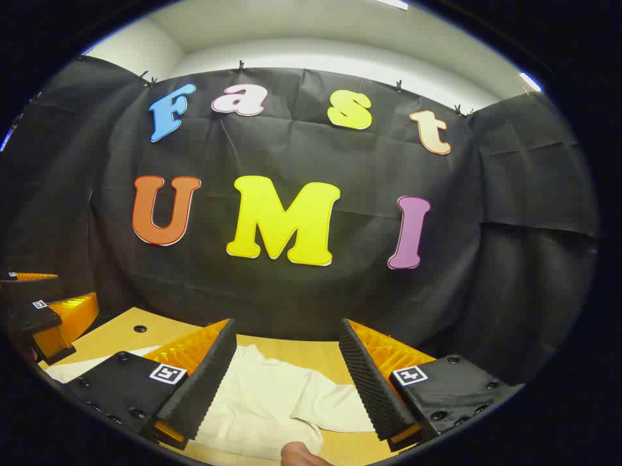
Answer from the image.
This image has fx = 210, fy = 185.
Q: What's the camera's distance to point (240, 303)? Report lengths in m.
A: Somewhere near 0.730 m.
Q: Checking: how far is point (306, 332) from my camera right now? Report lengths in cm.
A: Depth: 76.7 cm.
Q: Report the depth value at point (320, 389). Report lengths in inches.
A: I'd estimate 16.3 in.
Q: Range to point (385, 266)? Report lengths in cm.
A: I'd estimate 74.9 cm.
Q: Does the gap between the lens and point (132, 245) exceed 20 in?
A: yes
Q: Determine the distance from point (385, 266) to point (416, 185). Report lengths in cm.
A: Just about 38.1 cm.
